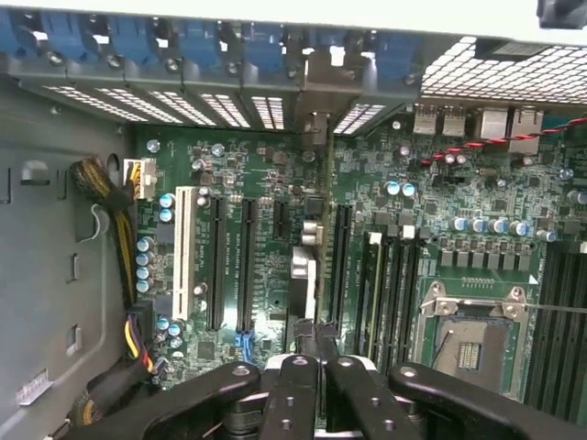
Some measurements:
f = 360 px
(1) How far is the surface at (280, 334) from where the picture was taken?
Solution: 9.6 inches
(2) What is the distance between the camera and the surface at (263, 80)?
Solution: 4.9 inches
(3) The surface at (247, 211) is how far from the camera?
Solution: 8.9 inches
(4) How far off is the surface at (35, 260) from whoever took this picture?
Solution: 6.1 inches
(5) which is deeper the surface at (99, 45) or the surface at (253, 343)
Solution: the surface at (253, 343)
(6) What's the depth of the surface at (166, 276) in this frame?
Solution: 9.4 inches
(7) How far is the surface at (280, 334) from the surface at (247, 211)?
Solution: 3.4 inches
